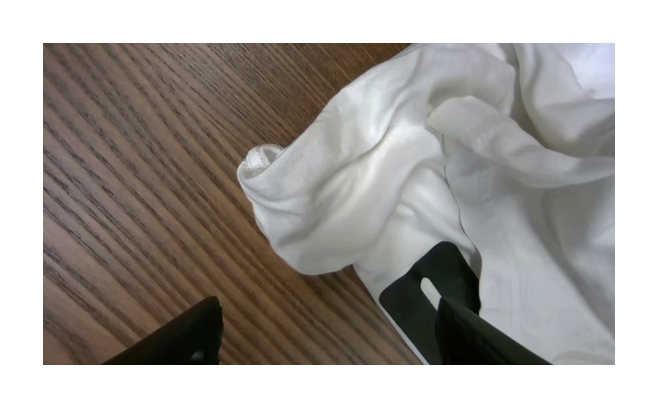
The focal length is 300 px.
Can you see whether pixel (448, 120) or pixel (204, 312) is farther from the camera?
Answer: Pixel (448, 120) sits farther back.
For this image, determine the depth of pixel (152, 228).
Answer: Depth: 13 centimetres.
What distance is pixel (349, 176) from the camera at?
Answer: Somewhere near 13 centimetres.
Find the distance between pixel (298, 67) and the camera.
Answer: Around 14 centimetres.
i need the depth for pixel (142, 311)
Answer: Looks like 14 centimetres.
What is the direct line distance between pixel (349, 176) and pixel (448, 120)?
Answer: I'd say 5 centimetres.
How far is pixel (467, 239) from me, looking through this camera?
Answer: Close to 15 centimetres.
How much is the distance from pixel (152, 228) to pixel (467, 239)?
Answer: roughly 15 centimetres
